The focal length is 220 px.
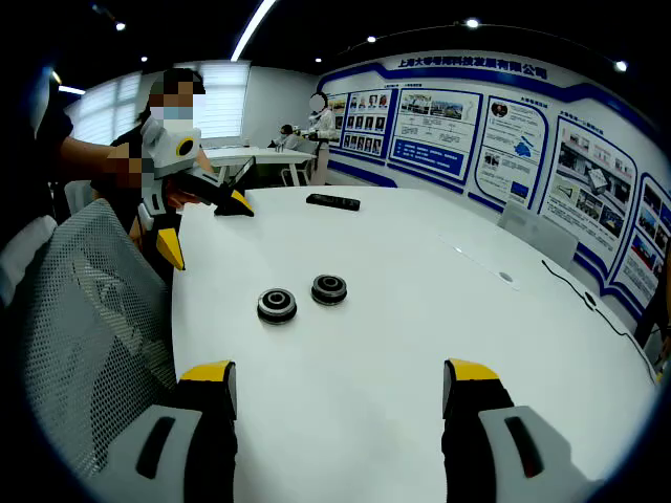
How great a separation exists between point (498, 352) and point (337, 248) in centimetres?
31.6

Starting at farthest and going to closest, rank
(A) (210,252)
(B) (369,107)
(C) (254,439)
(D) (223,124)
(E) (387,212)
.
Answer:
1. (D) (223,124)
2. (B) (369,107)
3. (E) (387,212)
4. (A) (210,252)
5. (C) (254,439)

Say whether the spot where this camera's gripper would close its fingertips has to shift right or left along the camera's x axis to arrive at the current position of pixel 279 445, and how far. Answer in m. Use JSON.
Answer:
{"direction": "left", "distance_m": 0.049}

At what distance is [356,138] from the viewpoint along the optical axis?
10.006 feet

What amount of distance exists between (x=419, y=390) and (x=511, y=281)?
0.40 metres

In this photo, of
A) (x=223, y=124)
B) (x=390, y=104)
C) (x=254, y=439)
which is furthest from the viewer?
(x=223, y=124)

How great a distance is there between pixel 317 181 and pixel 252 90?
2796 millimetres

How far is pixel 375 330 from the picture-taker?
0.798 feet

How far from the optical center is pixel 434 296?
31.8 centimetres

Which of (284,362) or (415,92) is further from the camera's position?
(415,92)

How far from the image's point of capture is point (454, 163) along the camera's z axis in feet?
6.56

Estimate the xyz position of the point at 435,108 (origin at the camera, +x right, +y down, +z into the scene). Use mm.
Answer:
(1085, -1709, 1916)

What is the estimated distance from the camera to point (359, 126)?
294.4 cm

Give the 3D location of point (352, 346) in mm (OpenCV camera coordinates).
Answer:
(14, 91, 220)

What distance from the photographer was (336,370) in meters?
0.19

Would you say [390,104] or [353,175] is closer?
[390,104]

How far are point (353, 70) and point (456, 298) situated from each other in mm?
3946

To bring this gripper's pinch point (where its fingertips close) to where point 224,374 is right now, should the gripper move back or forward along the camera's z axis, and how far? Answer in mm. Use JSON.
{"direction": "back", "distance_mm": 32}

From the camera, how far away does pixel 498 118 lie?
1395 millimetres

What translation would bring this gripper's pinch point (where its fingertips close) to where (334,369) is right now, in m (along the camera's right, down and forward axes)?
(-0.009, 0.043, 0.067)

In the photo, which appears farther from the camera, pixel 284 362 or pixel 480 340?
pixel 480 340

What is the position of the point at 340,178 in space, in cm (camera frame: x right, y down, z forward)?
(0.8, -136.5, 359.4)

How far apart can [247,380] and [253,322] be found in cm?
7.4

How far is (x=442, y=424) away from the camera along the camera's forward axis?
5.63 inches

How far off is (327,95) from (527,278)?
4289mm

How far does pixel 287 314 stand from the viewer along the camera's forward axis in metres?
0.22

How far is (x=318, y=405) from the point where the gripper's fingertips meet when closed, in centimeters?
7.2
